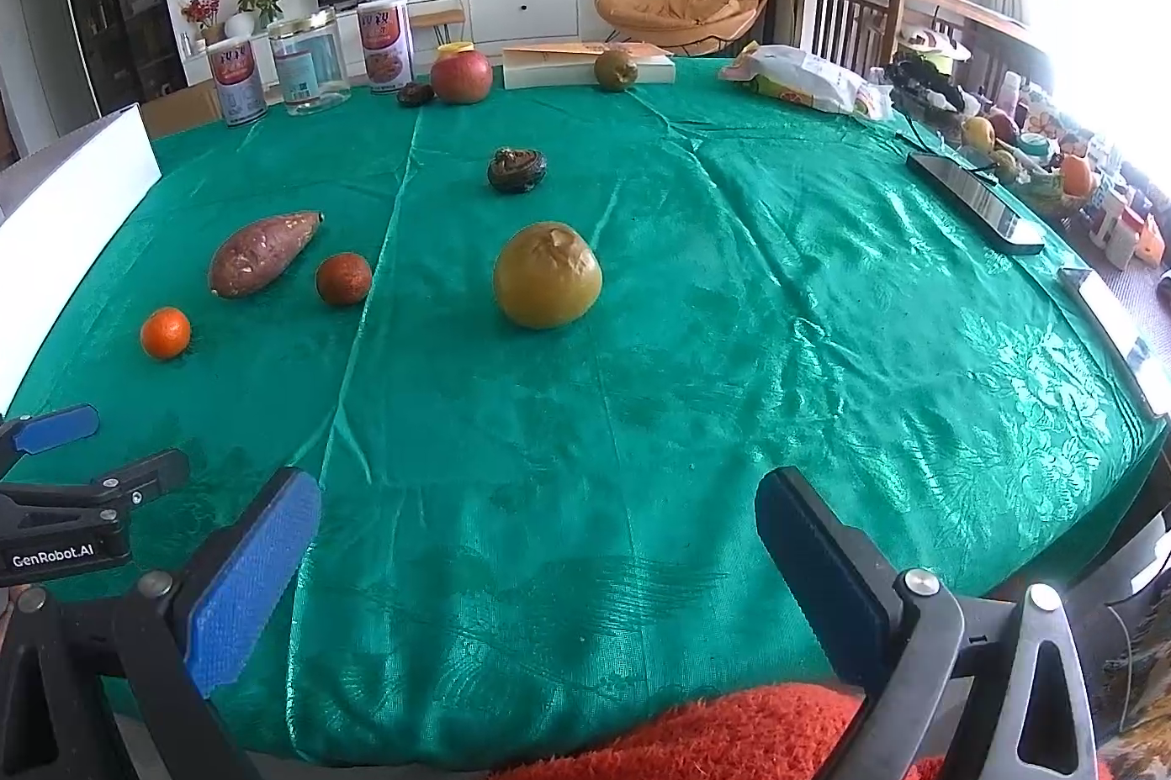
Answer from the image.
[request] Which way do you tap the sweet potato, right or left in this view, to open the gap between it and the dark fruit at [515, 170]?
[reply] left
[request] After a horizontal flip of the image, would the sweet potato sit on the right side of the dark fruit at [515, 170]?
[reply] yes
